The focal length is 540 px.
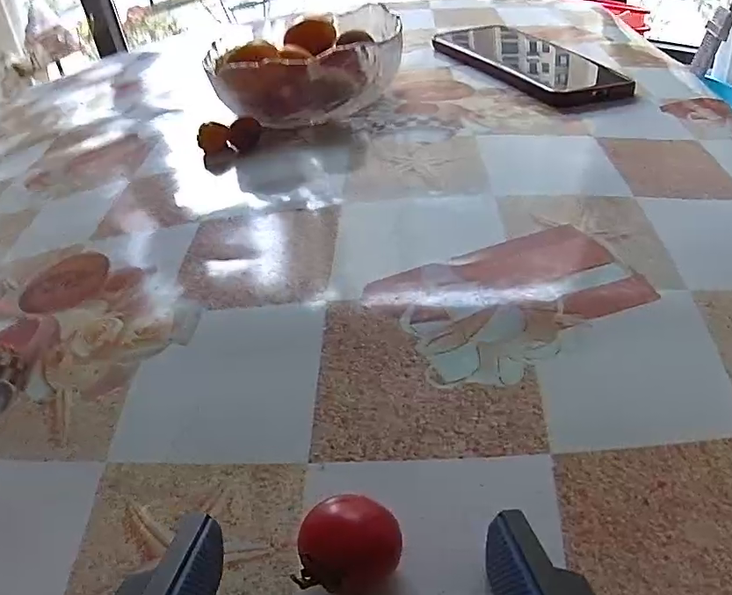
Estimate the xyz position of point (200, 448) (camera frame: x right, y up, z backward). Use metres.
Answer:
(-0.048, -0.043, -0.148)

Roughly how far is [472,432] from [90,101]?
49.8cm

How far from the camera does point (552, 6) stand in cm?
50.3

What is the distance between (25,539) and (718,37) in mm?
1894

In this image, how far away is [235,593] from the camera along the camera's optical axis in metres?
0.113

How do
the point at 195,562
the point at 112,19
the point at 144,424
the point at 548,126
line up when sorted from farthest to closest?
the point at 112,19 → the point at 548,126 → the point at 144,424 → the point at 195,562

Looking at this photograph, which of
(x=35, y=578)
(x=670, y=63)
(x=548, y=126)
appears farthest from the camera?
(x=670, y=63)

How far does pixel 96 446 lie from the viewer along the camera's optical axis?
0.500ft

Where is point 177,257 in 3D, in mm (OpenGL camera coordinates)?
(-81, 19, -223)

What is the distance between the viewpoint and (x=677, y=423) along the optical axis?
5.26 inches

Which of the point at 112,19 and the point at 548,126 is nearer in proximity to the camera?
the point at 548,126

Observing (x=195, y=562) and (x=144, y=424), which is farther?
(x=144, y=424)

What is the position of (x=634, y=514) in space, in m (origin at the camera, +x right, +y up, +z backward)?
(0.069, -0.052, -0.116)

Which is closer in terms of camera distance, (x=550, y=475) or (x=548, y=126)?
(x=550, y=475)

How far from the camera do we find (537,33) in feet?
1.381

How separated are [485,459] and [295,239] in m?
0.122

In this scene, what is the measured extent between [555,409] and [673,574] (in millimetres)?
57

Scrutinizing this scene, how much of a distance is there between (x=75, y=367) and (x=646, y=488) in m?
0.195

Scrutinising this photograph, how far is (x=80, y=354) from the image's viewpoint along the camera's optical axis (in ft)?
0.610

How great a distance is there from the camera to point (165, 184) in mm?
281

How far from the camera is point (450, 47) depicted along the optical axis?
1.250 ft

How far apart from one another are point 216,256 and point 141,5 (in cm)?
300.1

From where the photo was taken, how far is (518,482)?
0.128 m
